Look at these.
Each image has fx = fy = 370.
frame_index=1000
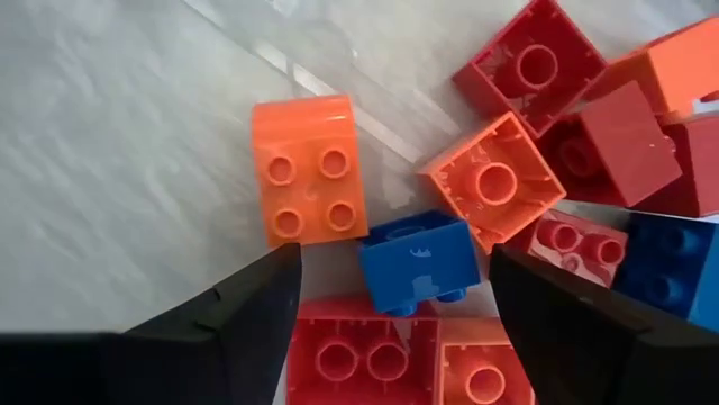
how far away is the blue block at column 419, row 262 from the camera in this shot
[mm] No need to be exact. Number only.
104
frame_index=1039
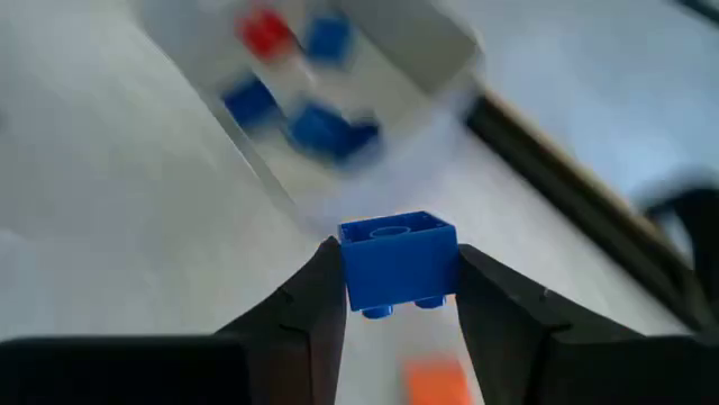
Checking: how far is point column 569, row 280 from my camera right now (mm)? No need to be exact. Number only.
218
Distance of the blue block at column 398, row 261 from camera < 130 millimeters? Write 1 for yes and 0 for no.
1
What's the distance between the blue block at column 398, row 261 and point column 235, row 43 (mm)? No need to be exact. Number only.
270
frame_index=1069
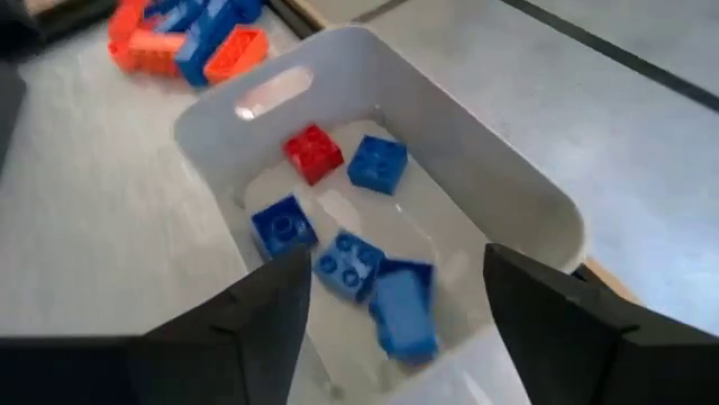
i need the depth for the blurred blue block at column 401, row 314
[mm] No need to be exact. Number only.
186
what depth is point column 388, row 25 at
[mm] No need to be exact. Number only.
1679
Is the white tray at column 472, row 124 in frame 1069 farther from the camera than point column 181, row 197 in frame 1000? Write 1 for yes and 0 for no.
1
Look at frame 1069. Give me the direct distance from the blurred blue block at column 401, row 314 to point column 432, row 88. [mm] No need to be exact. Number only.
120
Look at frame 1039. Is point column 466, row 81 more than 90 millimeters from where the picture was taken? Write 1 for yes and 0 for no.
1
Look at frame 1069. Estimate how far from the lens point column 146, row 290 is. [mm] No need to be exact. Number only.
252
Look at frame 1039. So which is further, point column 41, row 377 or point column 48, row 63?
point column 48, row 63
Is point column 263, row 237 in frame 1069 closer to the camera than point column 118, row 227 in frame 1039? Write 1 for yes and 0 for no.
1
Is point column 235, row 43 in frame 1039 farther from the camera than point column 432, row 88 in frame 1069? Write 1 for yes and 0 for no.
1
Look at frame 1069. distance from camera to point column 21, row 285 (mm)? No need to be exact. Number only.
272
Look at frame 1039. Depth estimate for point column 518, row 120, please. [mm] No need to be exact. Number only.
238
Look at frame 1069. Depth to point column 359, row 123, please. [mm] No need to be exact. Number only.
285
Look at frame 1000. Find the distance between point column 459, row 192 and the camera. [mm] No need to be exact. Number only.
115
